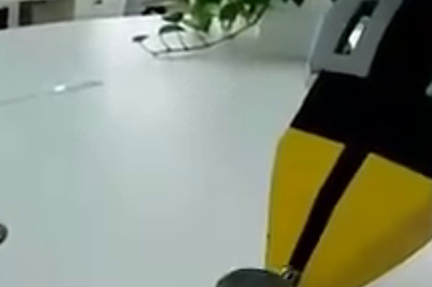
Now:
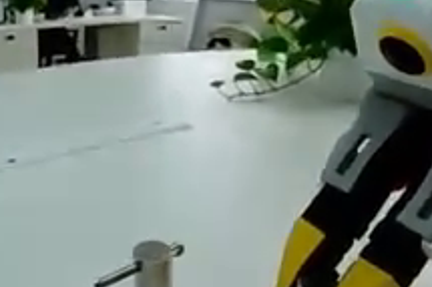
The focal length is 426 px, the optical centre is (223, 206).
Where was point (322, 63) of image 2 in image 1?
[262, 13]
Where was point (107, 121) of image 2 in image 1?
[7, 82]
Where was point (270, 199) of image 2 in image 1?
[192, 160]
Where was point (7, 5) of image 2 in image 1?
out of view
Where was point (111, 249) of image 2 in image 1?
out of view
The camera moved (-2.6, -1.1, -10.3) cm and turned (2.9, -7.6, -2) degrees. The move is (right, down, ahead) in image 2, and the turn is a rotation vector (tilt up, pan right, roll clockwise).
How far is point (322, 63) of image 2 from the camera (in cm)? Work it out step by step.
Same point in image 1: (262, 13)
Lens distortion: too large to triangulate
Estimated depth ≈ 77.6 cm
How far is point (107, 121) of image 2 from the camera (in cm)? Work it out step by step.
Same point in image 1: (7, 82)
Lens distortion: too large to triangulate
Estimated depth ≈ 59.4 cm
